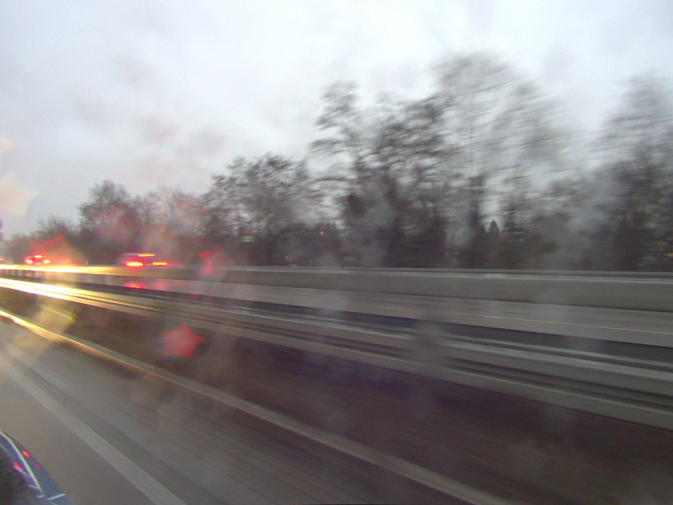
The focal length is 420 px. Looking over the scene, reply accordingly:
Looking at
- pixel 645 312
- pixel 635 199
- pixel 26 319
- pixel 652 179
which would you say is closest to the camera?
pixel 645 312

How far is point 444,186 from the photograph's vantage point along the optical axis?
80.1 ft

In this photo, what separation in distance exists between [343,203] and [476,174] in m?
10.4

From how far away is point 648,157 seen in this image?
15.7 m

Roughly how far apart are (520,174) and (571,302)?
20.8 metres

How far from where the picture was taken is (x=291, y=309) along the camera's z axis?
419 inches

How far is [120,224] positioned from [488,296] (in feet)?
223

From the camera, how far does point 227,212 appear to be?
36.8m

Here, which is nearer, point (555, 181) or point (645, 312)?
point (645, 312)

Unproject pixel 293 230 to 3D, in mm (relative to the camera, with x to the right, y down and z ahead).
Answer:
(-3225, -1602, 32217)

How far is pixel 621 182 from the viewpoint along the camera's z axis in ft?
52.8

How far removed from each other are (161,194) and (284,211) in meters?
22.2

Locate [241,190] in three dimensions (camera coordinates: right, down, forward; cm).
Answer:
(-760, -483, 3420)

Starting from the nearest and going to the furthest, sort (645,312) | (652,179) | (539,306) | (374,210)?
(645,312), (539,306), (652,179), (374,210)

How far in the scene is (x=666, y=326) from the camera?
2.41 metres

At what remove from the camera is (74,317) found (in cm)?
1033

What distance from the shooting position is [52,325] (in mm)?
9021

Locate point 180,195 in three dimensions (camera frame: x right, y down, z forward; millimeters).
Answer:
(-15086, -5377, 41329)

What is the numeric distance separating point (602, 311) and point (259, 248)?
3132 cm

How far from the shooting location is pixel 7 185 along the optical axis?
20632mm

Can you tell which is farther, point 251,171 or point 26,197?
point 251,171

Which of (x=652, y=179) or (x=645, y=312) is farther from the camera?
(x=652, y=179)

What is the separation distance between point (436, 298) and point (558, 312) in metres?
0.95
